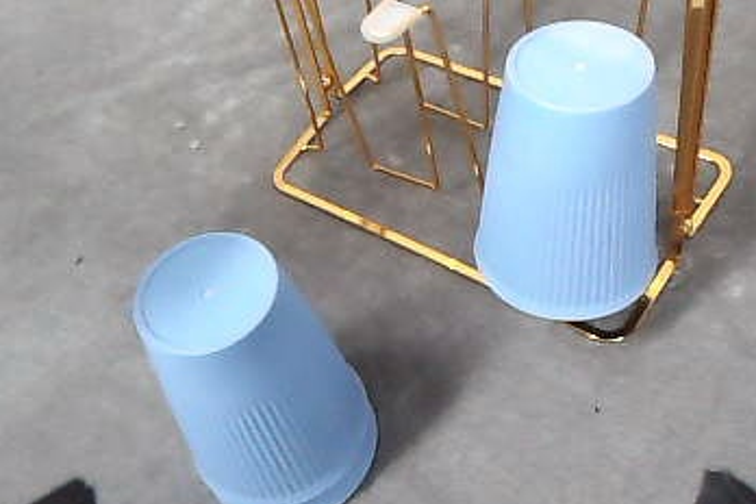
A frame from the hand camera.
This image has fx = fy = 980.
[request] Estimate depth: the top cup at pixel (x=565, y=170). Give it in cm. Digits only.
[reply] 37.6
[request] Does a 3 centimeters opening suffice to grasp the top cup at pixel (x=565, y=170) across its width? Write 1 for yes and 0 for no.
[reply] 0
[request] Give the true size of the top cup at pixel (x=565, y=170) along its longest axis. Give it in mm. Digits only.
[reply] 127
